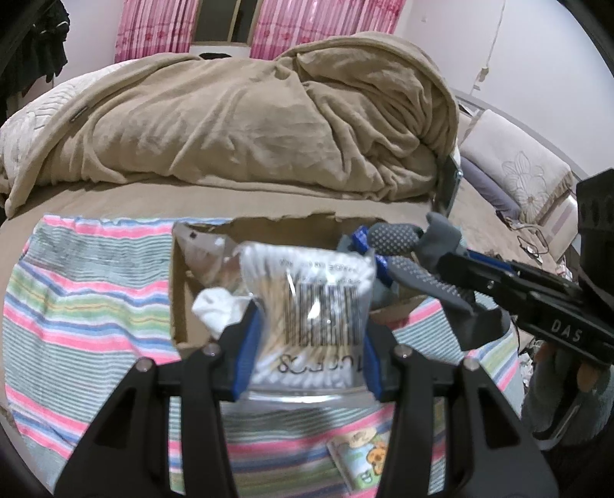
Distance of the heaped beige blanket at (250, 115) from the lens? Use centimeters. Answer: 36.7 centimeters.
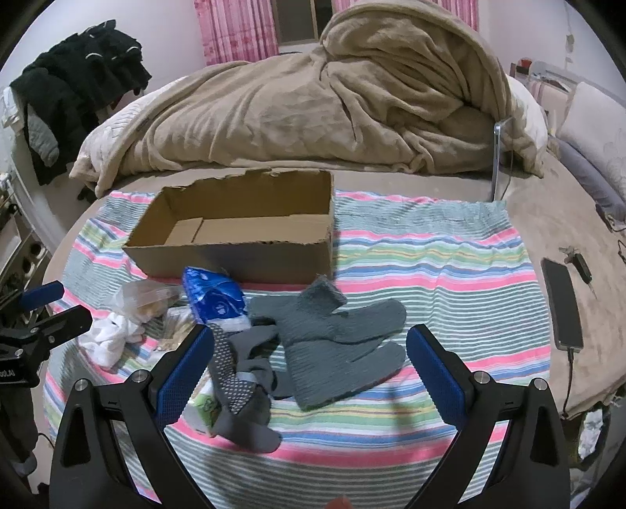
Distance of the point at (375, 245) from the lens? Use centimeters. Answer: 27.3 centimeters.
